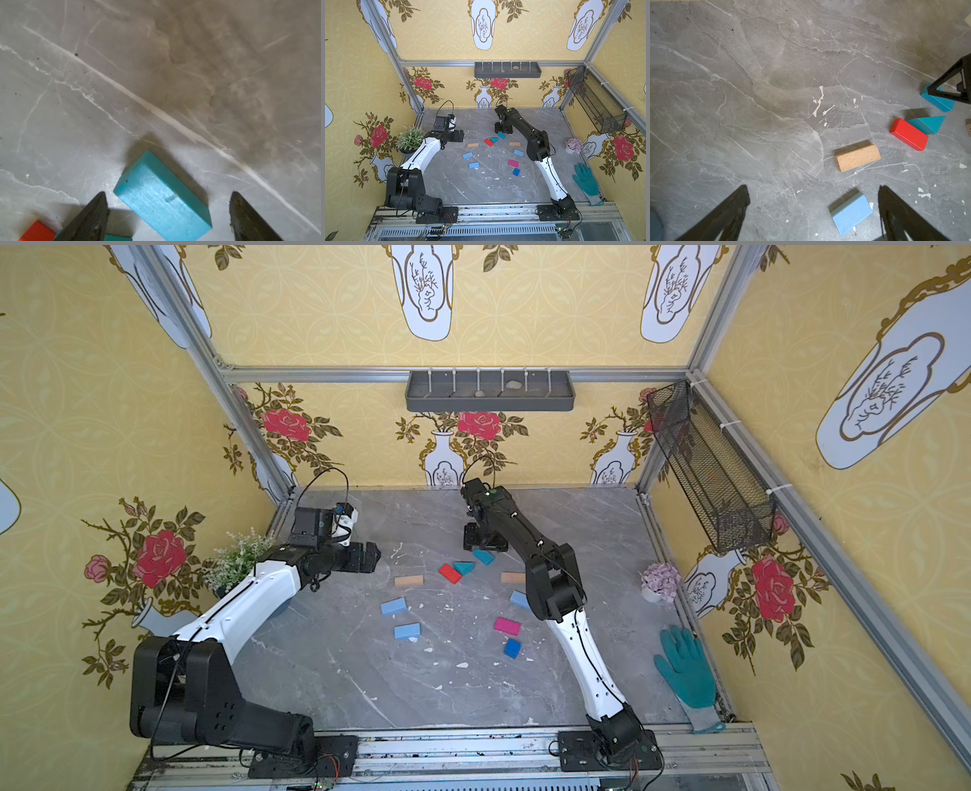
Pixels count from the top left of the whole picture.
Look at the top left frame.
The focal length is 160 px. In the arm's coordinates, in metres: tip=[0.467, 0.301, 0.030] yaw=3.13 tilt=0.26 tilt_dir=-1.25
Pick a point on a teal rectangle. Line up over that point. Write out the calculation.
Teal rectangle: at (161, 201)
Going straight down, the gripper lands at: (163, 193)
Error right in the picture ≈ -0.001 m
Error up in the picture ≈ -0.005 m
Picture right, in the arm's axes = (cos(yaw), sin(yaw)) = (cos(3.13), sin(3.13)) = (-1.000, 0.012)
Picture up, in the arm's axes = (-sin(yaw), cos(yaw)) = (-0.012, -1.000)
Move = error right × picture right + error up × picture up = -0.001 × (-1.000, 0.012) + (-0.005) × (-0.012, -1.000) = (0.001, 0.005) m
Goal = tip + move = (0.467, 0.301) + (0.001, 0.005) = (0.468, 0.306) m
Distance to move = √(0.001² + 0.005²) = 0.005 m
Lined up already (within 0.02 m)? 0.005 < 0.02, so yes
